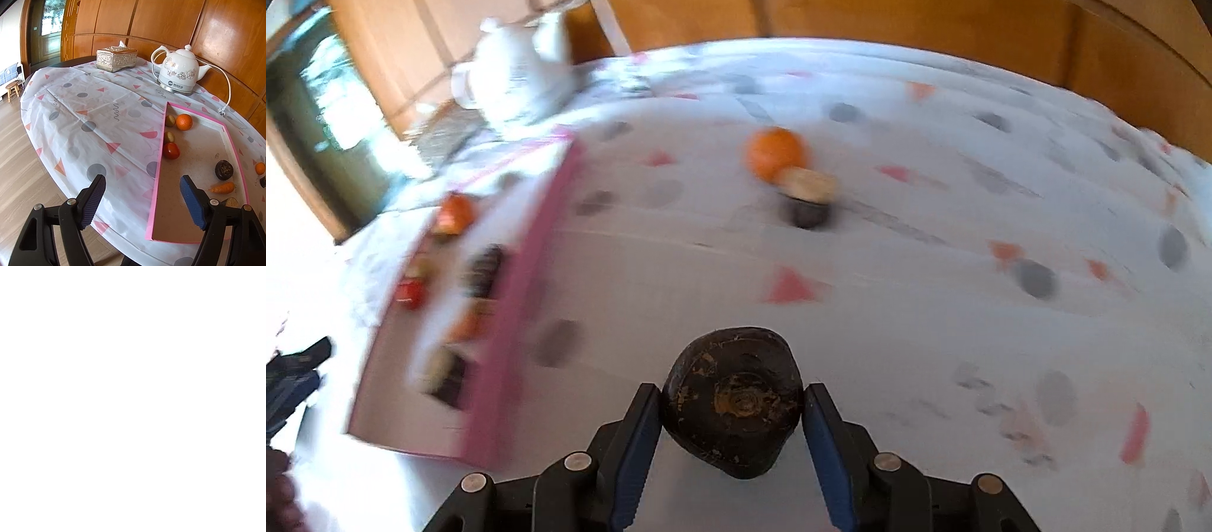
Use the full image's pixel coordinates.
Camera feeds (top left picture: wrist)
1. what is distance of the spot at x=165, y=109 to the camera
It's about 268 mm away.
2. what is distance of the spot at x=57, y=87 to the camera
It's about 343 mm away.
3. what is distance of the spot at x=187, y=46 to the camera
It's about 344 mm away.
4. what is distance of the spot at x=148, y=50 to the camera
It's about 569 mm away.
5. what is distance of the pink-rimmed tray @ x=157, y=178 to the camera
It's about 152 mm away.
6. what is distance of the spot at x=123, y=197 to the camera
It's about 155 mm away.
